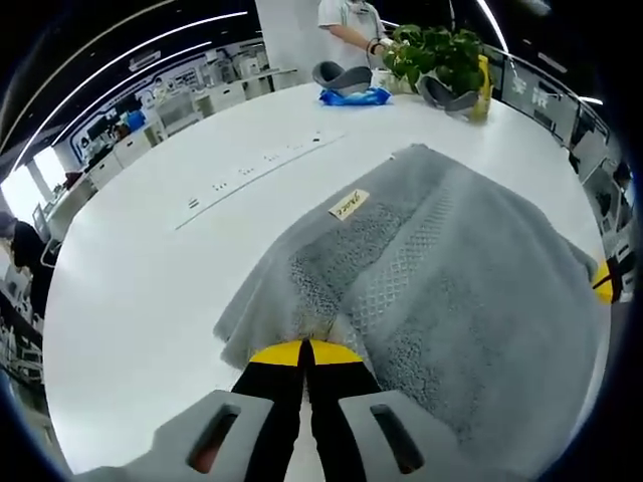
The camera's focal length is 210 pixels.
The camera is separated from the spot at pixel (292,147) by 29.6 cm.
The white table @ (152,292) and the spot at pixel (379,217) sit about 21.6 cm from each other.
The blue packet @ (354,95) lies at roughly 41.8 cm from the camera.
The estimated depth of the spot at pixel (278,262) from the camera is 13.5 cm.
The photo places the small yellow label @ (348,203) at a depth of 16.4 cm.
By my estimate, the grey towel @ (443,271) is 12.7 cm from the camera.
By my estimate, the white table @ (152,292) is 15.7 cm from the camera.
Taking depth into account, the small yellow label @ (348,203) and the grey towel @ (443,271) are 8.9 cm apart.
